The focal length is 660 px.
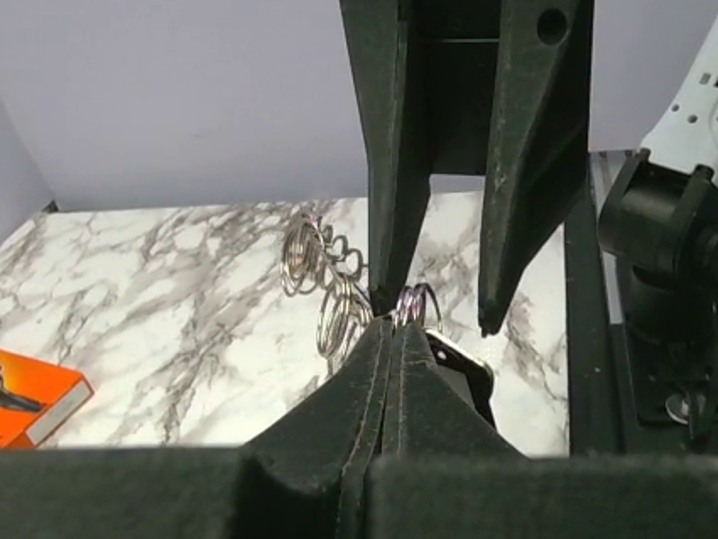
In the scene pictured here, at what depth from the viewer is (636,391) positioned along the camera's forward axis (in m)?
0.470

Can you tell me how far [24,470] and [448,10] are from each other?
0.615 feet

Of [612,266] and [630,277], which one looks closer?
[630,277]

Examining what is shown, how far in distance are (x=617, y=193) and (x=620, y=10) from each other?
0.320 meters

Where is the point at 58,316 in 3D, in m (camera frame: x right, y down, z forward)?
(-0.312, 0.049, 0.722)

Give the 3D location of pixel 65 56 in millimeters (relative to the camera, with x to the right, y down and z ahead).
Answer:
(-359, -262, 840)

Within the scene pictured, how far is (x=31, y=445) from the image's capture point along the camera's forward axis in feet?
1.838

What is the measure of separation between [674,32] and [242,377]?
0.556 meters

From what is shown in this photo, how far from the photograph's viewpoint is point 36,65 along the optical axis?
33.74 inches

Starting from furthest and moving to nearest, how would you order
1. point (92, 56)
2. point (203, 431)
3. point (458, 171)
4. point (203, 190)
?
point (203, 190) > point (92, 56) > point (203, 431) > point (458, 171)

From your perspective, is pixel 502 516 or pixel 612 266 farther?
pixel 612 266

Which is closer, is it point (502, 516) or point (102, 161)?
point (502, 516)

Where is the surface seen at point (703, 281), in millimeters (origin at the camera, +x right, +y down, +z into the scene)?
(239, 8, 437)

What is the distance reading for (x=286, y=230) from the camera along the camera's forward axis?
0.774 meters

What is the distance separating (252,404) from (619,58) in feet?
1.704

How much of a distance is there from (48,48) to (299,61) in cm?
32.0

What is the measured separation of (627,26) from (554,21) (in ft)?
1.920

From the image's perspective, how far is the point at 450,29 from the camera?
199 millimetres

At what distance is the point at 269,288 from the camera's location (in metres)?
0.688

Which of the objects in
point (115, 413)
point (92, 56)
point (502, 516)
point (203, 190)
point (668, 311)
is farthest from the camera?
point (203, 190)

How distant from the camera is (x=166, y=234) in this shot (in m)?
0.823

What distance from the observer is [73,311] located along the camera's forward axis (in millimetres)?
726

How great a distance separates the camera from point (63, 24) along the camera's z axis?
2.669 feet
